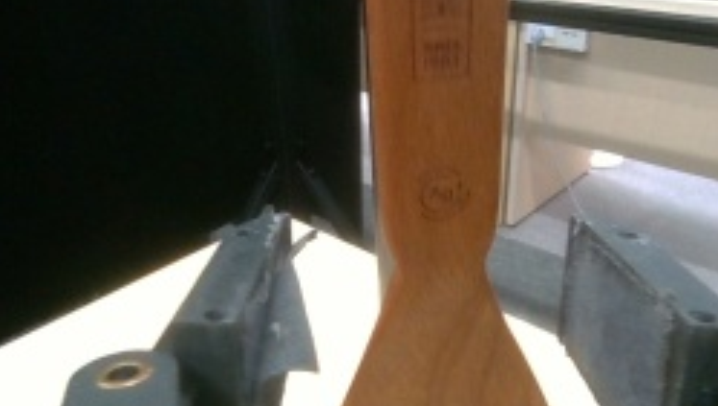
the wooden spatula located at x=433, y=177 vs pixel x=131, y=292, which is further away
Pixel x=131, y=292
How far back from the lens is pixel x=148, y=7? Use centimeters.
129.4 cm
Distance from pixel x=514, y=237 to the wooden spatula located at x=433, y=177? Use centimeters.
205.1 cm
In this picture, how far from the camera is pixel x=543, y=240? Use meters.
2.070 m
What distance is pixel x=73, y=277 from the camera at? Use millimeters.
1322 mm
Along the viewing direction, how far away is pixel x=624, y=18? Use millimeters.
1145 mm
